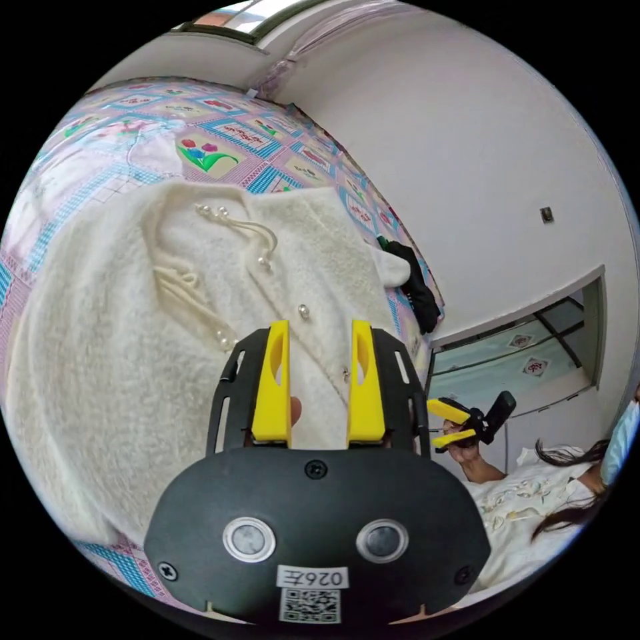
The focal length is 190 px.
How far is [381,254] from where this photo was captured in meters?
0.50

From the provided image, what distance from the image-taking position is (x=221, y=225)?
20.2 cm

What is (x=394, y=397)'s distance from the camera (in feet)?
0.25

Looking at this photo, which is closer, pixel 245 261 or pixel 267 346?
pixel 267 346

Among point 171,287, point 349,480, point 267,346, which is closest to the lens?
point 349,480

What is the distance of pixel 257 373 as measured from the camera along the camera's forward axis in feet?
0.27

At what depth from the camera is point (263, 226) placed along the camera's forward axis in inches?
8.50

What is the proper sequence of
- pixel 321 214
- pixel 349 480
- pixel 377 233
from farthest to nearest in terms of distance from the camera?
pixel 377 233 > pixel 321 214 > pixel 349 480

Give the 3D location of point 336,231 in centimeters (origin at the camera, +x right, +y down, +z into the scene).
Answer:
(2.1, -15.7, 28.8)

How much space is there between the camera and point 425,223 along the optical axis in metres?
0.85

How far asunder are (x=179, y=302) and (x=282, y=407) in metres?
0.14

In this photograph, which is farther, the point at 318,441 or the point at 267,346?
the point at 318,441

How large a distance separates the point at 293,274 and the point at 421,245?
38.06 inches

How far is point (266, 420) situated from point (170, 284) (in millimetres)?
159

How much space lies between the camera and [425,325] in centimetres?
58.4

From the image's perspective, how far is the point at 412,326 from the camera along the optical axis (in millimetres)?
544

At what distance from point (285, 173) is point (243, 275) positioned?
37.4 centimetres

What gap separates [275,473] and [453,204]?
3.833 ft

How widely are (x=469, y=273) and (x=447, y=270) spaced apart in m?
0.13

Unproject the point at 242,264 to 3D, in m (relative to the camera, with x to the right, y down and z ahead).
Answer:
(-0.096, -0.072, 0.202)

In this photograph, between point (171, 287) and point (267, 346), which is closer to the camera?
point (267, 346)

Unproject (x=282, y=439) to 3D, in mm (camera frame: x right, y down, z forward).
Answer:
(-16, 43, 62)

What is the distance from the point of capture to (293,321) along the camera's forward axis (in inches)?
8.51
